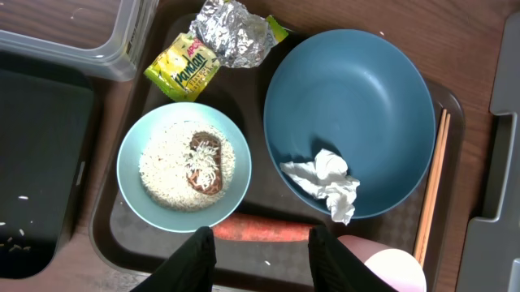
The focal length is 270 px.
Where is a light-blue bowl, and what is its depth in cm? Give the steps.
Location: (175, 221)
Endpoints: (117, 167), (251, 167)
Span in pixels = 251 - 117 = 134 px
Actual span ~ 12.1 cm
Depth = focal length * actual span / span in pixels = 270 * 12.1 / 134 = 24.4 cm
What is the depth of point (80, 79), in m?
0.261
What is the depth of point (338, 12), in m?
0.338
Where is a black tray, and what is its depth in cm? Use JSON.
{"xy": [134, 246], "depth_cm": 27.4}
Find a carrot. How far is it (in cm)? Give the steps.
Location: (242, 227)
Endpoints: (261, 241), (263, 217)
Span in pixels = sqrt((263 - 261)**2 + (241 - 217)**2) = 24 px
Actual span ~ 2.4 cm
Depth = focal length * actual span / span in pixels = 270 * 2.4 / 24 = 27.0 cm
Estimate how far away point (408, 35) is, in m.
0.359
